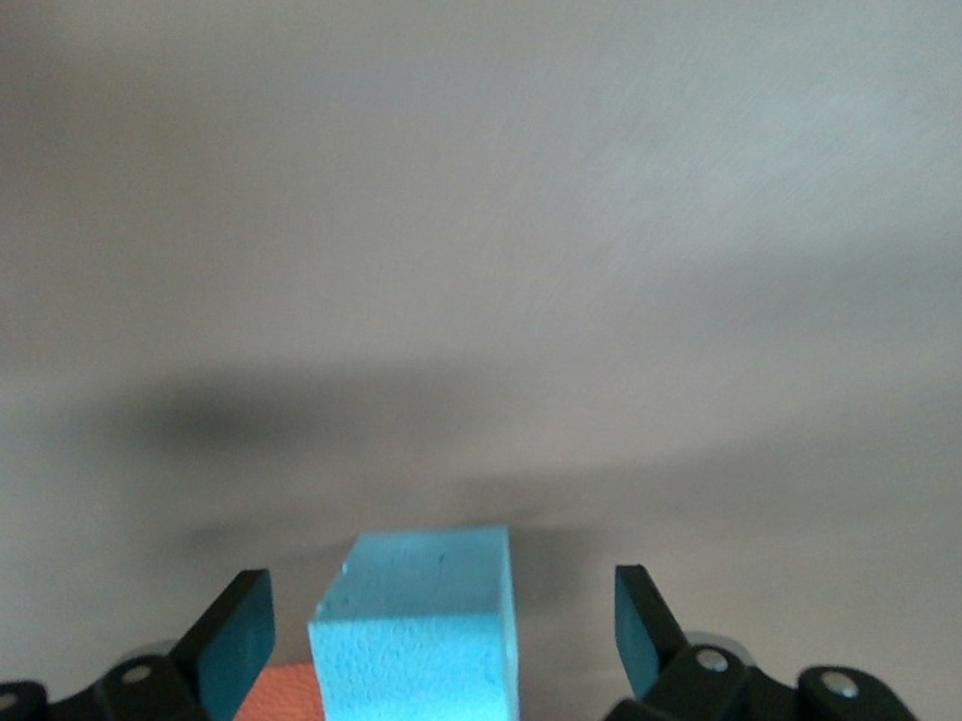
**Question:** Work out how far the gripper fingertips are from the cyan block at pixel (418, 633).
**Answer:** 0.8 inches

